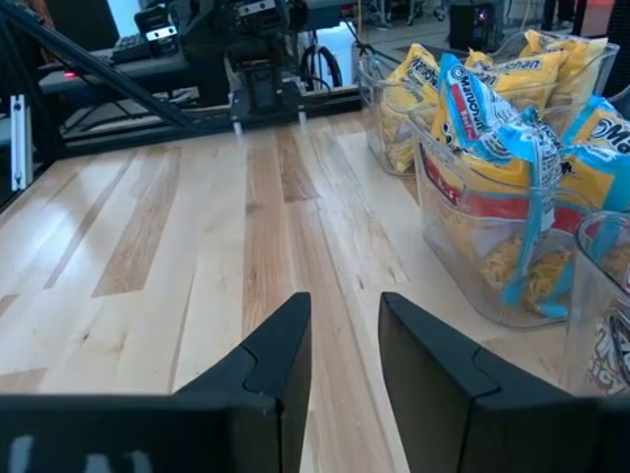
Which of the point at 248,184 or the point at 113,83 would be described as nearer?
the point at 248,184

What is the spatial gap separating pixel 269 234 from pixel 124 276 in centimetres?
12.9

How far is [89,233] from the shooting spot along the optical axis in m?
0.42

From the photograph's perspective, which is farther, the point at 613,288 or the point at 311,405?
the point at 311,405

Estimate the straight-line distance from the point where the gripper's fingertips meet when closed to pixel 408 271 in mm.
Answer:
217

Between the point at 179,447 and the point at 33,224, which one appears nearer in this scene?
the point at 179,447

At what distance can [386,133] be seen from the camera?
486mm

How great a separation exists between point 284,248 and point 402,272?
0.10m

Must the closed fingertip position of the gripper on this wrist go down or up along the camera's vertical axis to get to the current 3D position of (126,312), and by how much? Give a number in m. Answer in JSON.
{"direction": "down", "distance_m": 0.037}

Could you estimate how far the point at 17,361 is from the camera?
0.28 meters

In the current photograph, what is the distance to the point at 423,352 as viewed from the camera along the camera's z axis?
0.07 meters

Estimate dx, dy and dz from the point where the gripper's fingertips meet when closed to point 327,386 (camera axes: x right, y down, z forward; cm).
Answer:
(-0.3, 6.6, 13.0)

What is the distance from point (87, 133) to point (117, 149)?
0.09 meters

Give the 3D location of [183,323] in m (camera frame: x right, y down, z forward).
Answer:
(-0.093, 0.061, 0.295)

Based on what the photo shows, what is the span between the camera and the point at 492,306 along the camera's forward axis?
27.7 centimetres

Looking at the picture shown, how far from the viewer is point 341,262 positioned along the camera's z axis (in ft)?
1.10

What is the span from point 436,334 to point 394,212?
320 mm

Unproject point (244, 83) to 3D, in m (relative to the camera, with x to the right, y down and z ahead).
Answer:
(-0.109, -0.239, 0.657)

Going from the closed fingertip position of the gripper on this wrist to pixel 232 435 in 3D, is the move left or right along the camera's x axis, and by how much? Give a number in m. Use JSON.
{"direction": "left", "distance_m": 0.017}

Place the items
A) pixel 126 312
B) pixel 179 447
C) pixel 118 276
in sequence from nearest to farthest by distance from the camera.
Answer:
pixel 179 447 < pixel 126 312 < pixel 118 276

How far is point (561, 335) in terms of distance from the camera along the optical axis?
0.25 meters

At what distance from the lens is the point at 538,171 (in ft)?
0.80

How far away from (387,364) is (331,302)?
0.20m

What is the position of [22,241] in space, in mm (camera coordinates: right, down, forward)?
(-295, 5, 419)

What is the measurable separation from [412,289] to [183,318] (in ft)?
0.54

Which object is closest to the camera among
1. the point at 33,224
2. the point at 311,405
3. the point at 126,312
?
the point at 311,405

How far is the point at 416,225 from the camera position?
369 mm
